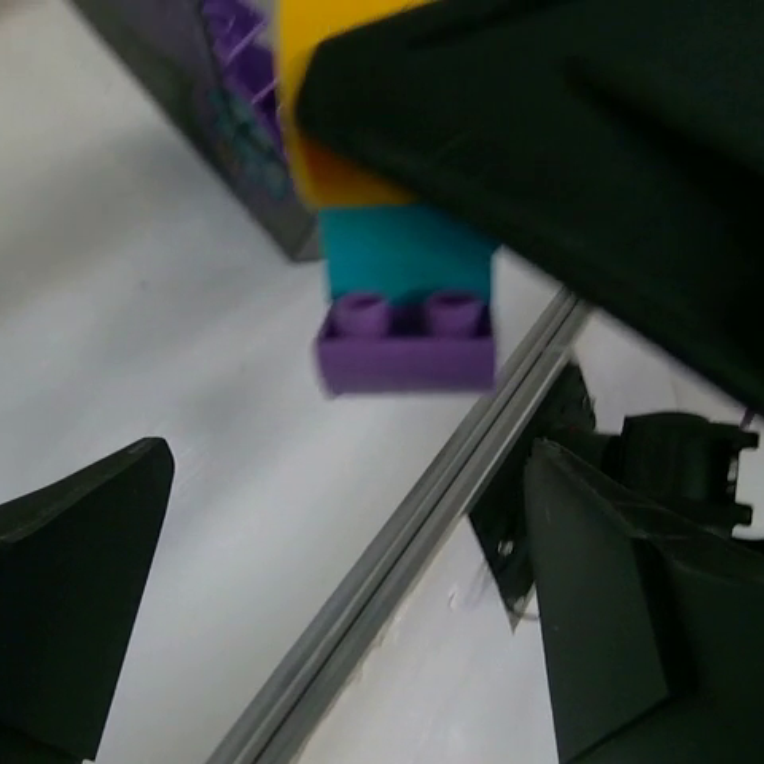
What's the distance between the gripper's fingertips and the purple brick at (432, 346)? 53 mm.
